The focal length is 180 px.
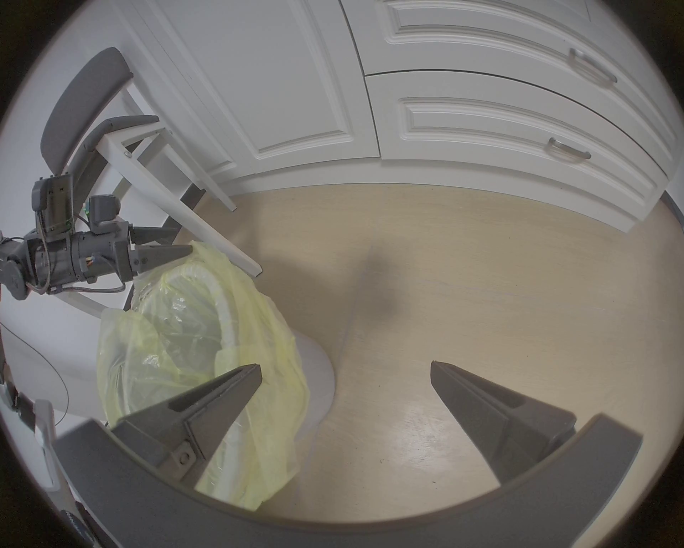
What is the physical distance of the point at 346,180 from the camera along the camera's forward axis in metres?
0.480

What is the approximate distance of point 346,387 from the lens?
0.281 m

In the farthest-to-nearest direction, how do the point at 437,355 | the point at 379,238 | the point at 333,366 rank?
the point at 379,238 → the point at 333,366 → the point at 437,355

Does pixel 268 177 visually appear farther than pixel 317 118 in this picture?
Yes

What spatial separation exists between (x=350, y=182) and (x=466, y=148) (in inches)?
11.92

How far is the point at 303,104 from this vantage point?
0.293 meters

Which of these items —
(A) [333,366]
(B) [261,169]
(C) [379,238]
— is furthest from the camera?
(B) [261,169]

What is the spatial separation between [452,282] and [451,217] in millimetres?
152

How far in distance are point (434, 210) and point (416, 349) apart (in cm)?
29.5

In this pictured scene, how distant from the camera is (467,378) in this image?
0.063m

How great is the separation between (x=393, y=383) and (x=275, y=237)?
44.1 centimetres

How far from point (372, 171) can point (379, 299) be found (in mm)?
317

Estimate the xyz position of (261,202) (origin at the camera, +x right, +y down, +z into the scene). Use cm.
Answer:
(-27.9, -24.8, 58.6)

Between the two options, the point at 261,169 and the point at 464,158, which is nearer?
the point at 464,158

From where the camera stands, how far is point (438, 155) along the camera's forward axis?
12.42 inches

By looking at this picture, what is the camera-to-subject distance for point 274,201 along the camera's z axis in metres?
0.562

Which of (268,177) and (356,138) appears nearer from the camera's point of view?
(356,138)

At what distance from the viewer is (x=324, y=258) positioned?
1.335 feet

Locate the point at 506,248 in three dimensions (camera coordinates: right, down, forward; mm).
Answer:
(327, -50, 291)

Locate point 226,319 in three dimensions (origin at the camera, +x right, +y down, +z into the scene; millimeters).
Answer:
(-72, 28, 102)

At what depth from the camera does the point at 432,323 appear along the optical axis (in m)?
0.284

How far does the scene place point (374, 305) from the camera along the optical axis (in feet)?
1.080

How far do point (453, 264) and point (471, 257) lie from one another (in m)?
0.042
